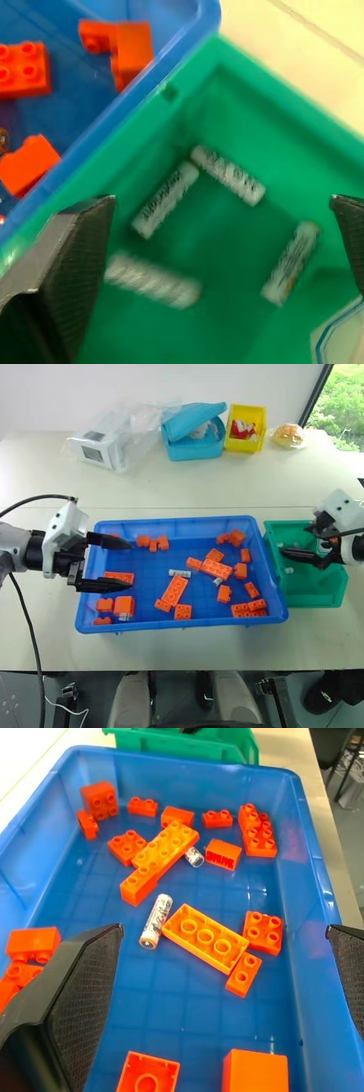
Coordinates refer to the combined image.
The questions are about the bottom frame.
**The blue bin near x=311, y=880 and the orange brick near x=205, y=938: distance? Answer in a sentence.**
As the crow flies, the blue bin near x=311, y=880 to the orange brick near x=205, y=938 is 8.7 cm.

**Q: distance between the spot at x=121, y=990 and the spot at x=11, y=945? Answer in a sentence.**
From the spot at x=121, y=990 to the spot at x=11, y=945 it is 8.0 cm.

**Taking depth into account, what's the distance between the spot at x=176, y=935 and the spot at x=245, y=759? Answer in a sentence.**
Going straight from the spot at x=176, y=935 to the spot at x=245, y=759 covers 20.9 cm.

